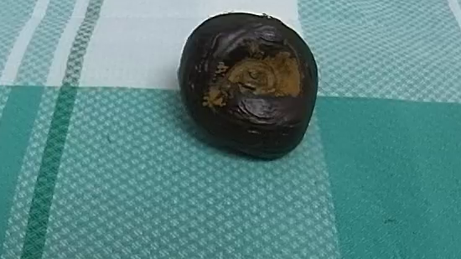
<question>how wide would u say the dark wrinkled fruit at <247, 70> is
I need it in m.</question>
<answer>0.039</answer>
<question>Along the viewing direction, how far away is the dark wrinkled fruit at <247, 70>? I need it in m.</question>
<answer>0.137</answer>
